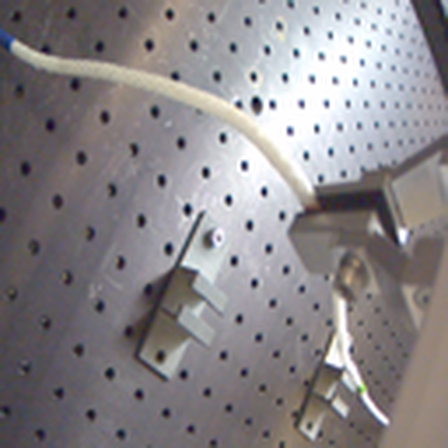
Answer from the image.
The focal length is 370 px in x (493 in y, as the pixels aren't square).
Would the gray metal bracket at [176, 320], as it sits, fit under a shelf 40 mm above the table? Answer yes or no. Yes.
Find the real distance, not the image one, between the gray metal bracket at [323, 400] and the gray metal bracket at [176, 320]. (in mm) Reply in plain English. About 179 mm.
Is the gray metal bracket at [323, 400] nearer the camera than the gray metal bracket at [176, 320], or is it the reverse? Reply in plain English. The nearer one is the gray metal bracket at [176, 320].
